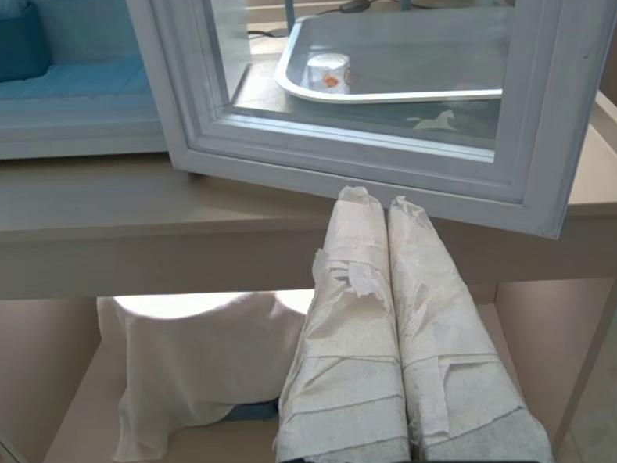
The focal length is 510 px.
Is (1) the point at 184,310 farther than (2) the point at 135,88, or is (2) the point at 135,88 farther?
(1) the point at 184,310

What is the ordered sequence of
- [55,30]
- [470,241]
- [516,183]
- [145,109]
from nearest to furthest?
[516,183]
[470,241]
[145,109]
[55,30]

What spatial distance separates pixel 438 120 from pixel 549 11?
23.0 centimetres

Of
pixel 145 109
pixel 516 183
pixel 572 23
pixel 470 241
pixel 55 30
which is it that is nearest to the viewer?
pixel 572 23

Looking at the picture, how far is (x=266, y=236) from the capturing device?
0.500 metres

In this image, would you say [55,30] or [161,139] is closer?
[161,139]

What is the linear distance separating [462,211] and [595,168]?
197mm

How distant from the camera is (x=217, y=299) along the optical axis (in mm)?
758

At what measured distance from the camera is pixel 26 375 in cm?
82.6

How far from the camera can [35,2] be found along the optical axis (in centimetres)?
68.6

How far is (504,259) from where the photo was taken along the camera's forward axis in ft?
1.663

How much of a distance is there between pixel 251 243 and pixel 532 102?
286mm

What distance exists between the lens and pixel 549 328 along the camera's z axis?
2.358 feet

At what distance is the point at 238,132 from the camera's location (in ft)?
1.577

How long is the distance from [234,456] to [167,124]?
1.881 feet

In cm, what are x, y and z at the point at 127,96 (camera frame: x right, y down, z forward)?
(-20.8, -15.4, 60.4)

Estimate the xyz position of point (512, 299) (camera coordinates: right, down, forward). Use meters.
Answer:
(0.370, 0.124, 0.898)

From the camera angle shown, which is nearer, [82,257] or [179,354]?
[82,257]

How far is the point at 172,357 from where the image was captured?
0.781m

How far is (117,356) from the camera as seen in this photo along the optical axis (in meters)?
1.007

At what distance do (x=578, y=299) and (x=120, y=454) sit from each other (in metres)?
0.745

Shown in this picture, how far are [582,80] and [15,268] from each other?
54.6 cm

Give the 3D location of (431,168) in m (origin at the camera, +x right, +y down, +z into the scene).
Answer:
(0.100, -0.051, 0.410)
